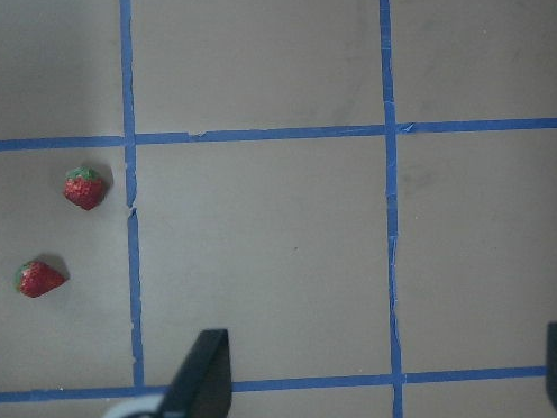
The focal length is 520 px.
In the gripper's forward direction, the gap from the tips to the strawberry at (x=37, y=278) measures 290 millimeters.
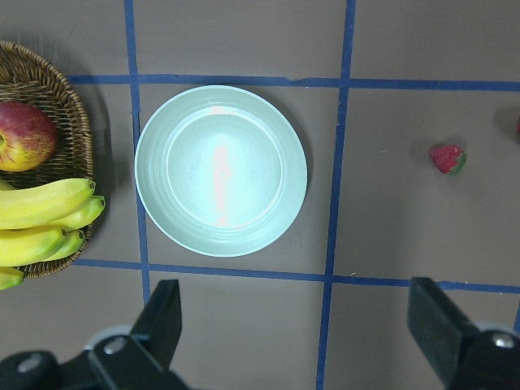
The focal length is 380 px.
In the gripper's forward direction, the gap from the tips to the plate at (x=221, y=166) measures 293 millimeters.
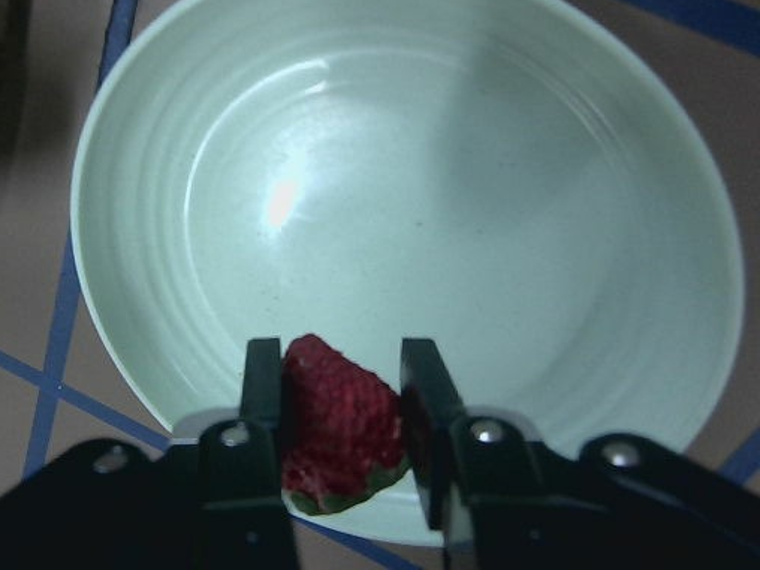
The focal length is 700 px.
In the gripper's forward direction, the gap from the tips to the mint-green plate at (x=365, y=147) measures 59 millimeters.
